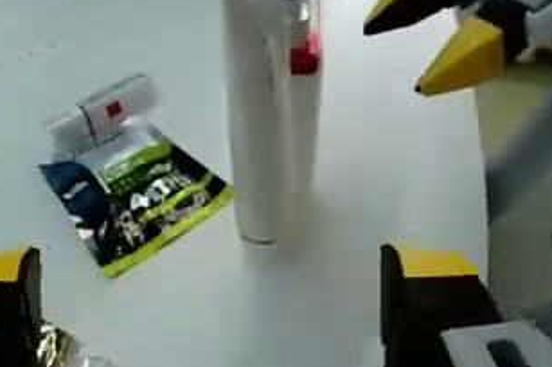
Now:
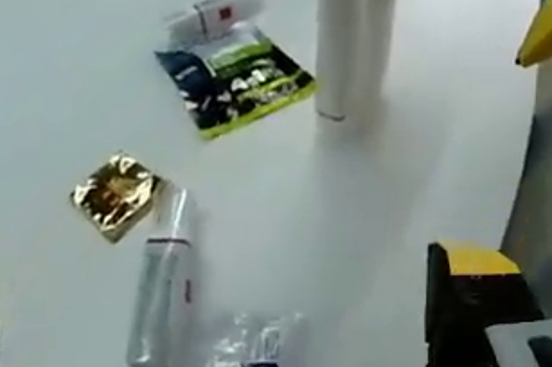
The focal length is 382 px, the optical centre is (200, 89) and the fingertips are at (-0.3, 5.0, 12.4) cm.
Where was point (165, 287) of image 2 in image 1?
out of view
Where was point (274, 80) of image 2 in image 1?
[180, 190]
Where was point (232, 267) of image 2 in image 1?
out of view
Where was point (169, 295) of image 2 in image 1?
out of view
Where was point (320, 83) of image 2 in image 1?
[239, 197]
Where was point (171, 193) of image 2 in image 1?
[79, 359]
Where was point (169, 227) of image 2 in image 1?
out of view
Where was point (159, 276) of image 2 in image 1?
out of view
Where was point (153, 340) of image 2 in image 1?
out of view
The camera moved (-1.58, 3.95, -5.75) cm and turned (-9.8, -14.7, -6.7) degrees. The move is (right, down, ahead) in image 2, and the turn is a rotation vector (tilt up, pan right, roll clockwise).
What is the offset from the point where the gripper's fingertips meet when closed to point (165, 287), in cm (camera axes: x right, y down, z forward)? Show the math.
Same point in image 1: out of view, so can't triangulate
Depth by eye ≈ 19.4 cm
Right of the camera ≈ -2.0 cm
Down from the camera ≈ 11.2 cm
Offset = (right, down, depth) − fingertips = (-2.0, 11.2, 19.4) − (-0.3, 5.0, 12.4) = (-1.7, 6.2, 7.0) cm
Would closing now pinch that exact spot? no
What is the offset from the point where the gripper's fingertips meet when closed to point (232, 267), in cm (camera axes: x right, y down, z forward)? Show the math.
Same point in image 1: out of view, so can't triangulate
Depth by eye ≈ 22.5 cm
Right of the camera ≈ 2.1 cm
Down from the camera ≈ 11.4 cm
Offset = (right, down, depth) − fingertips = (2.1, 11.4, 22.5) − (-0.3, 5.0, 12.4) = (2.4, 6.4, 10.1) cm
Would closing now pinch that exact spot? no
